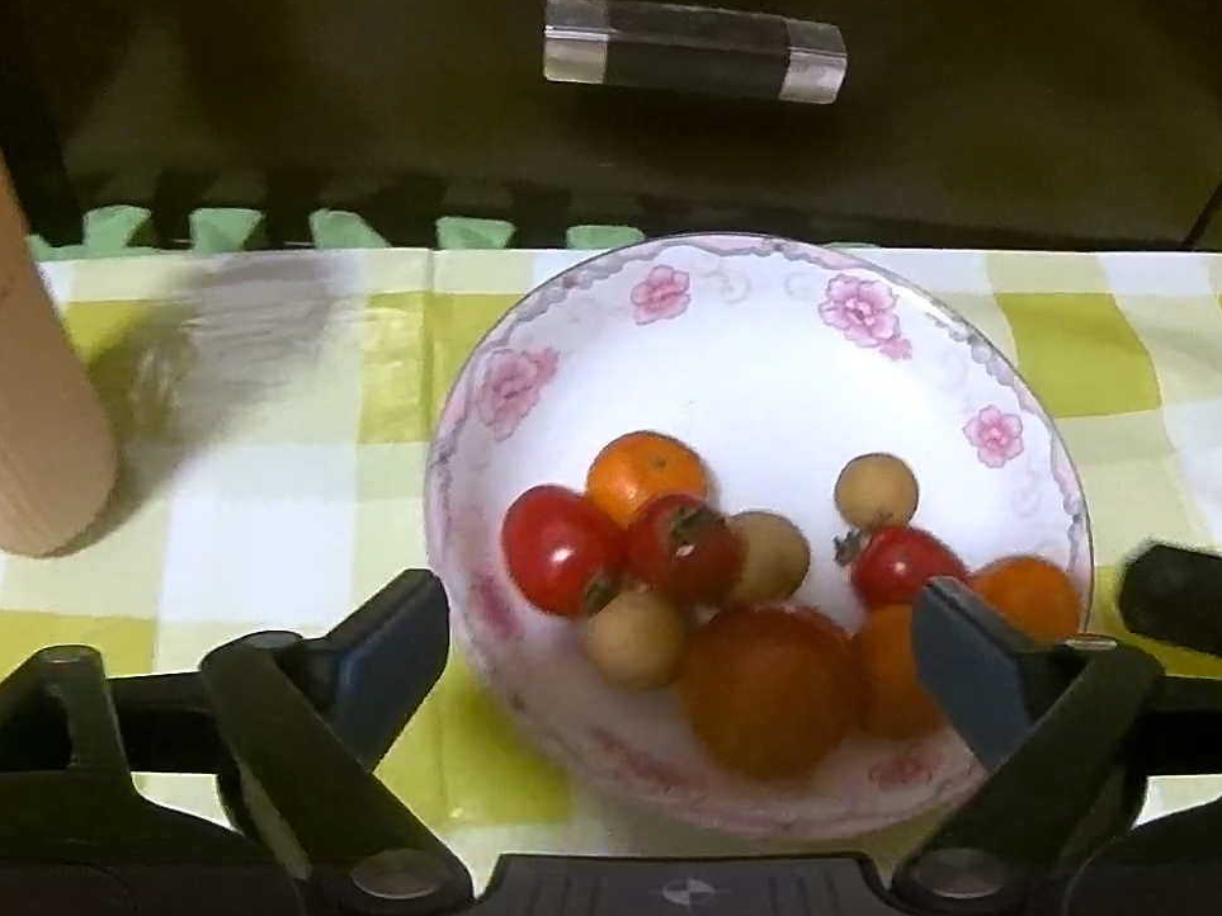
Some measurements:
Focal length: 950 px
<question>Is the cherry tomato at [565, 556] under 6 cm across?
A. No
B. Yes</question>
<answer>B.</answer>
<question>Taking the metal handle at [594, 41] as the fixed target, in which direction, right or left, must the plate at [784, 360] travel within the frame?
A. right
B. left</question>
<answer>B.</answer>
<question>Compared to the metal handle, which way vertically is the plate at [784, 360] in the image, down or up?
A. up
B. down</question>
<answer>B.</answer>
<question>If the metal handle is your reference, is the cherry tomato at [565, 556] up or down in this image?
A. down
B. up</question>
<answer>A.</answer>
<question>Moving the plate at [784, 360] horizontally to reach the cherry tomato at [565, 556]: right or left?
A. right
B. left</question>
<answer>B.</answer>
